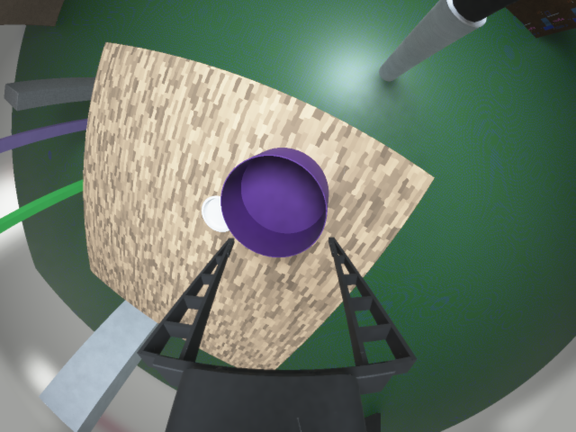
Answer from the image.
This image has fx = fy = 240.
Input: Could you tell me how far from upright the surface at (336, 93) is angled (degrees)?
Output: 90
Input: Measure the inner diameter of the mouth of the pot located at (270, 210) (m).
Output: 0.172
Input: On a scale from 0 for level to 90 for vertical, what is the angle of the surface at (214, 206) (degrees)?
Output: 1
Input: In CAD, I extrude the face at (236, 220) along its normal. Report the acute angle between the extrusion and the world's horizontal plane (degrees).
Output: 0
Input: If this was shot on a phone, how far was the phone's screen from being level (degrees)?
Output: 26
